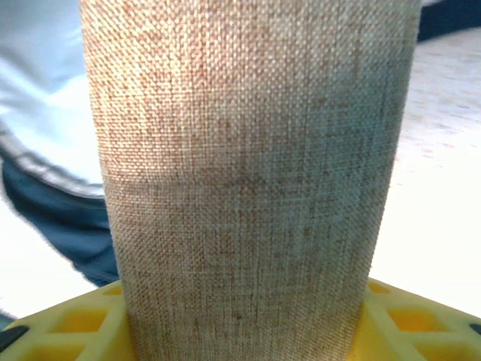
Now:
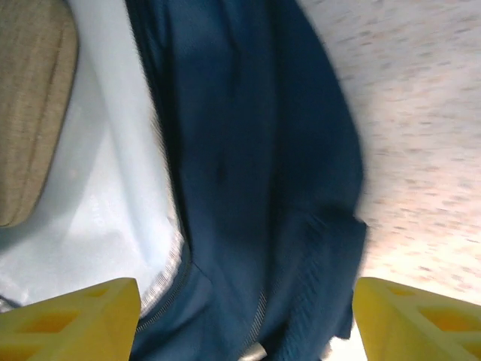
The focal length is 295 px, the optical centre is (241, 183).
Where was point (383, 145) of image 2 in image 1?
[419, 112]
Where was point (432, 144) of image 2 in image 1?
[459, 126]
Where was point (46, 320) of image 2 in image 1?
on the gripper
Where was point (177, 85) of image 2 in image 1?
out of view
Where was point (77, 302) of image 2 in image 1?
on the gripper
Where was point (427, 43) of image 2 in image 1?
out of view
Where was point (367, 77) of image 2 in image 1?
[435, 46]
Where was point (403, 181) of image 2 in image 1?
[421, 148]
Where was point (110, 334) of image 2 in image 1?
on the gripper
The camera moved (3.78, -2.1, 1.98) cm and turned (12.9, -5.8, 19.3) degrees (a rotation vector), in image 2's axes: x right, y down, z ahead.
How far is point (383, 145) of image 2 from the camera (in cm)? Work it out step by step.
Same point in image 1: (419, 112)
Lens distortion: small
With the camera's turn undone = (419, 112) rotated by (-12.9, 5.8, -19.3) degrees = (428, 116)
Shift in x = 428 − 383 = 45 px
Pixels from centre = 428 − 241 = 187 px
Depth = (focal length × move right − pixels from centre × move ahead) ÷ shift = (295 × 3.78 − 187 × 1.98) ÷ 45 = (1115.1 − 370.26) ÷ 45 = 744.84 ÷ 45 = 16.6 cm
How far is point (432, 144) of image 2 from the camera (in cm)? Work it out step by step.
Same point in image 1: (459, 126)
Lens distortion: small
With the camera's turn undone = (459, 126) rotated by (-12.9, 5.8, -19.3) degrees = (475, 114)
Shift in x = 475 − 432 = 43 px
Pixels from centre = 475 − 241 = 234 px
Depth = (focal length × move right − pixels from centre × move ahead) ÷ shift = (295 × 3.78 − 234 × 1.98) ÷ 43 = (1115.1 − 463.32) ÷ 43 = 651.78 ÷ 43 = 15.2 cm
